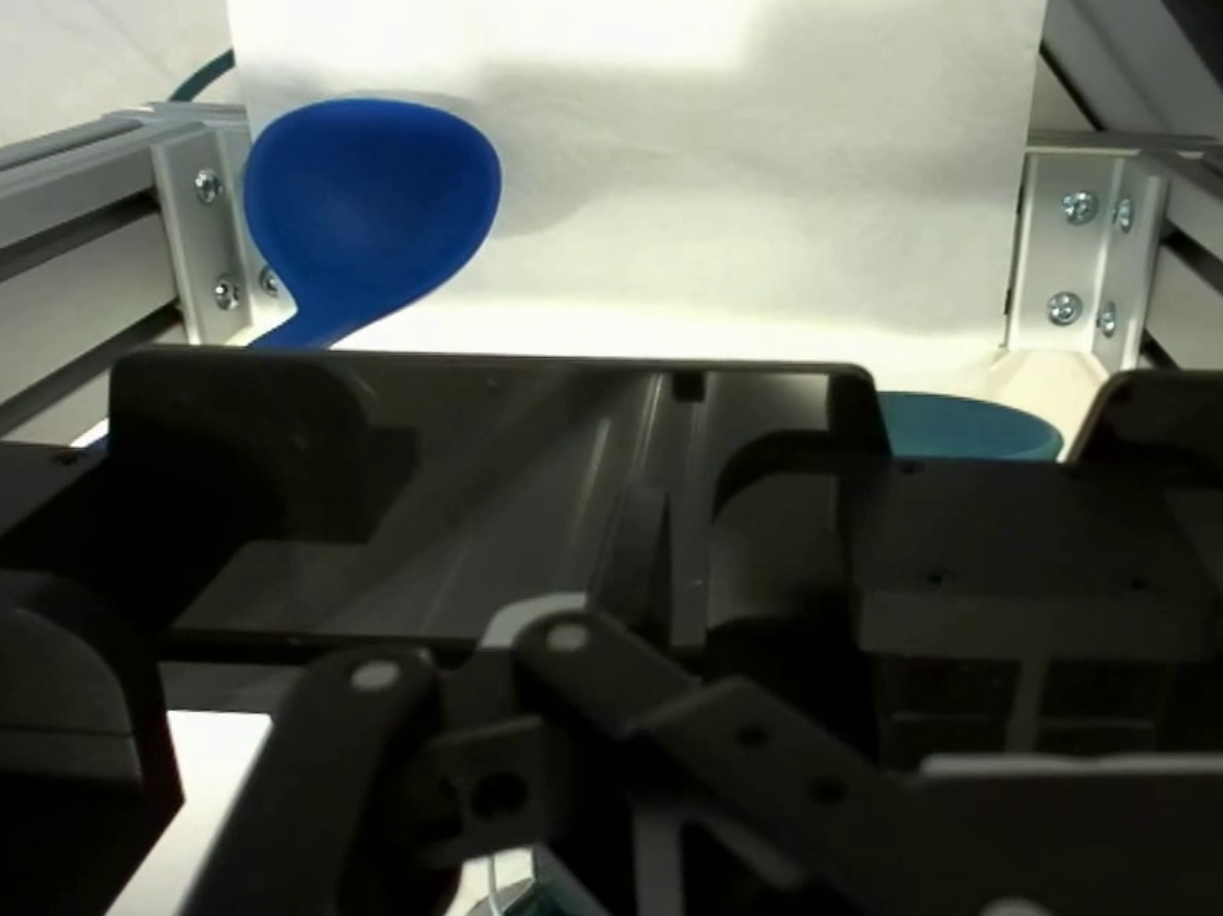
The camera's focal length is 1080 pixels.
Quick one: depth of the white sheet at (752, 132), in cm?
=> around 39.5cm
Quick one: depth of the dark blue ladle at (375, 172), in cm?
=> around 38.0cm
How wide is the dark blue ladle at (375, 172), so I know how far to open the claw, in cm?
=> around 8.2cm
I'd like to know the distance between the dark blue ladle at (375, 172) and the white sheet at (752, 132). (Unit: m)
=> around 0.135m
